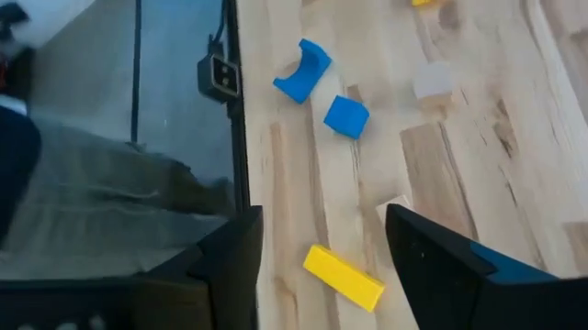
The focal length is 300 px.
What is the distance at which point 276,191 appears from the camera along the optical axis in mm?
345

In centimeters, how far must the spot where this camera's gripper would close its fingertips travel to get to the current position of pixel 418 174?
19.2

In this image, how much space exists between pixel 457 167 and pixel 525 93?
0.261 ft

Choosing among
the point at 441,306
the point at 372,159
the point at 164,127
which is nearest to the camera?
the point at 441,306

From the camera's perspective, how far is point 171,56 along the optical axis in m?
1.953

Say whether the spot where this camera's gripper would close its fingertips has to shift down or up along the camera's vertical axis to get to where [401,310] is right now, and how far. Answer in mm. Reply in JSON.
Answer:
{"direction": "down", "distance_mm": 109}

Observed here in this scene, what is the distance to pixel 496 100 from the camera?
254mm

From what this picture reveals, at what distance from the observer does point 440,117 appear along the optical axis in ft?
0.897

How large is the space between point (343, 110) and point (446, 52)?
111mm

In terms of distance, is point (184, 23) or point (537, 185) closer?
point (537, 185)

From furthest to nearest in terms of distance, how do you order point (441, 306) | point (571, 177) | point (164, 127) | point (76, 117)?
point (76, 117) → point (164, 127) → point (571, 177) → point (441, 306)

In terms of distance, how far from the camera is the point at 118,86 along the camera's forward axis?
222.9 cm

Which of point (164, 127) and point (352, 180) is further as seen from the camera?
point (164, 127)

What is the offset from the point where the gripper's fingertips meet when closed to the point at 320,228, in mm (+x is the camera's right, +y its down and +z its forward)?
(10, 47, 203)

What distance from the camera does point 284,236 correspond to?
330 millimetres

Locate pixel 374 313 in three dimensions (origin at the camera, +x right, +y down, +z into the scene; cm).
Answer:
(6.8, 13.5, 27.1)

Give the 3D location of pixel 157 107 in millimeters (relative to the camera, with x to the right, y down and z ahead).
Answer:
(-922, -376, 1921)

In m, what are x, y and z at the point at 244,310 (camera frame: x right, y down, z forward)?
(-0.016, 0.041, 0.084)

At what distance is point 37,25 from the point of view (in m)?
2.988

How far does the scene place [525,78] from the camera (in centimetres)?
24.6

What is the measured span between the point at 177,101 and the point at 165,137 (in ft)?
0.761

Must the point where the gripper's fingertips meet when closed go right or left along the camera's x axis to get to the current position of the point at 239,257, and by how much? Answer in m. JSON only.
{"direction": "left", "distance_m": 0.026}

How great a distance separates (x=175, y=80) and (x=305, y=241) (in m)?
1.867

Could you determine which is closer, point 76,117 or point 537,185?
point 537,185

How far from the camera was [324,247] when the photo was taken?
30.5 centimetres

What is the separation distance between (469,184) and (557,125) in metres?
0.077

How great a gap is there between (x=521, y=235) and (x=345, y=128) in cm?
16.6
